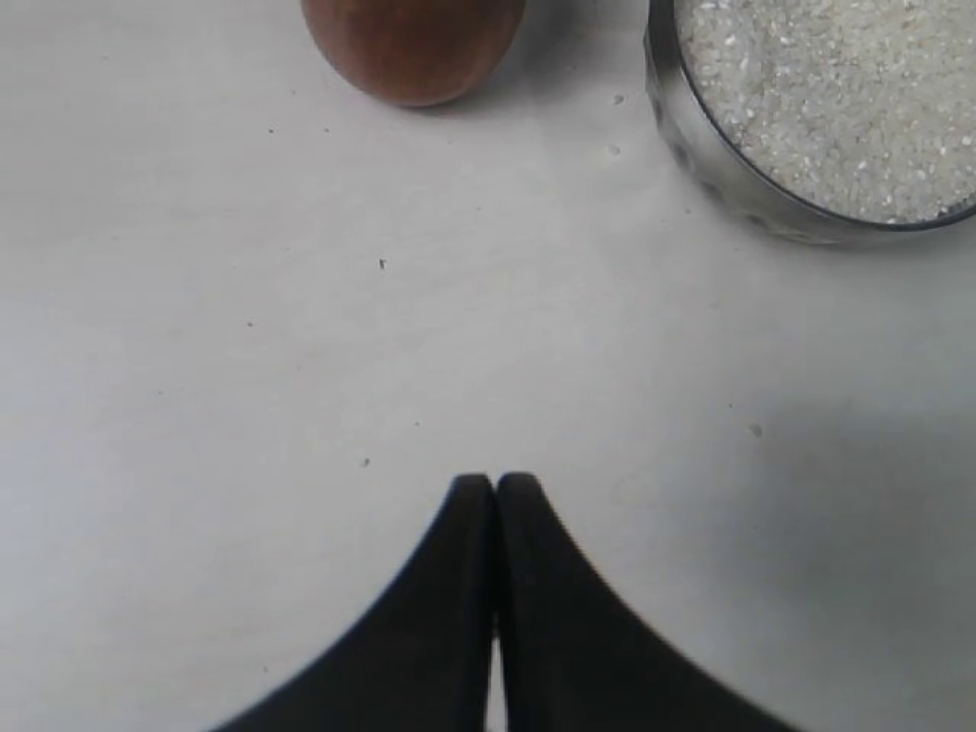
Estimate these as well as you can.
Compute the displacement from the fingertips to the reddish-brown spoon in the end-effector frame. Round it.
left: 3 cm, up: 7 cm, forward: 15 cm

